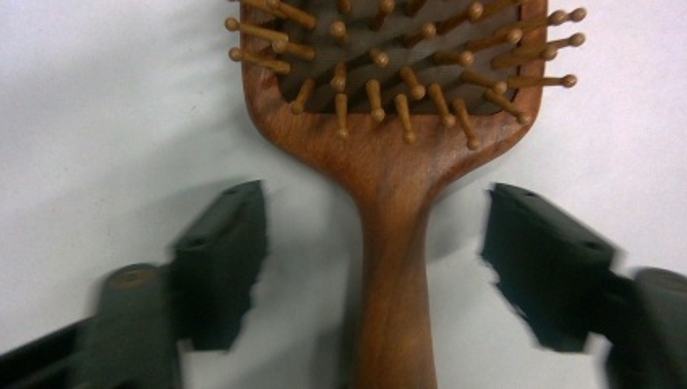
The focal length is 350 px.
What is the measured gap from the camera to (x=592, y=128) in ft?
0.383

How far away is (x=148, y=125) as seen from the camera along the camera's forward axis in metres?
0.104

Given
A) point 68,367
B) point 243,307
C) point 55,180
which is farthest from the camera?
point 55,180

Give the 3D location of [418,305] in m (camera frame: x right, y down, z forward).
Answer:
(0.019, 0.028, 0.088)

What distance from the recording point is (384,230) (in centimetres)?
8.7

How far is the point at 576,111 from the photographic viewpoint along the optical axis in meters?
0.116

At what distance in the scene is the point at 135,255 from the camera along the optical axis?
106mm

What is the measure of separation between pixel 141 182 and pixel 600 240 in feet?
0.381

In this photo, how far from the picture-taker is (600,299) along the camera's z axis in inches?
2.51

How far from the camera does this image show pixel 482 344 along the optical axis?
118mm

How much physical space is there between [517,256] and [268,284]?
0.072m

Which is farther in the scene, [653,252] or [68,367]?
[653,252]

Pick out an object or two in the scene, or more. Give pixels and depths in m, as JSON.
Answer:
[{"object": "brown wooden paddle hairbrush", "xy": [396, 146], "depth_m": 0.086}]

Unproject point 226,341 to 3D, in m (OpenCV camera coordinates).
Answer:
(-0.023, 0.028, 0.068)

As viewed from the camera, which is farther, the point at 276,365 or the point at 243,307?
the point at 276,365

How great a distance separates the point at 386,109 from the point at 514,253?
44mm

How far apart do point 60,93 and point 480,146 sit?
0.118 metres

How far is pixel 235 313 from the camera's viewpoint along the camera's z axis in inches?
2.82
